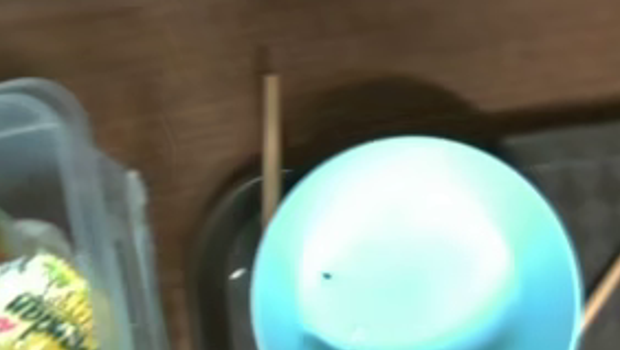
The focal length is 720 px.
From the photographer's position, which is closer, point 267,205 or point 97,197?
point 97,197

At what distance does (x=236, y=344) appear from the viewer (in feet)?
1.002

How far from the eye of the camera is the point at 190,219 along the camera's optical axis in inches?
12.52

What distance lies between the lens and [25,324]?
0.926 ft

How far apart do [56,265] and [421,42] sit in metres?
0.183

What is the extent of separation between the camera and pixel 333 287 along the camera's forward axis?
30.4 centimetres

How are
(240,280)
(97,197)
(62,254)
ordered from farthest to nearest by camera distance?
1. (240,280)
2. (62,254)
3. (97,197)

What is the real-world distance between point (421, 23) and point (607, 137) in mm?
96

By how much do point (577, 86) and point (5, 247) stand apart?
9.59 inches

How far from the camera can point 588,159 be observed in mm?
309

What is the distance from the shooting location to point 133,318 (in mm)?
259

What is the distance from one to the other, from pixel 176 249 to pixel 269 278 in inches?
2.44

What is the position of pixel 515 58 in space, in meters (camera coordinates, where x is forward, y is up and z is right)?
(0.321, 0.052, 0.092)

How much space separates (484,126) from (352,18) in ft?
0.252

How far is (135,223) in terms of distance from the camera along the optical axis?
0.295 metres

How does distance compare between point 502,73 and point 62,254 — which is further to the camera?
point 502,73

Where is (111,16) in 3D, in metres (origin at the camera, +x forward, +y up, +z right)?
(0.335, 0.074, -0.093)

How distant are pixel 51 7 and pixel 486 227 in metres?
0.224

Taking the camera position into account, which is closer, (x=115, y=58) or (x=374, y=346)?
(x=374, y=346)

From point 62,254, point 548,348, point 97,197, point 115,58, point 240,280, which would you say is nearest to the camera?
point 97,197

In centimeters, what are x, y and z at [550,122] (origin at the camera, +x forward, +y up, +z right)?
(31.5, 2.3, 10.6)

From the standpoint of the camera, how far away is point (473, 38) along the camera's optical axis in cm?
32.3

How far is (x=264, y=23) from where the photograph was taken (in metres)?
0.330
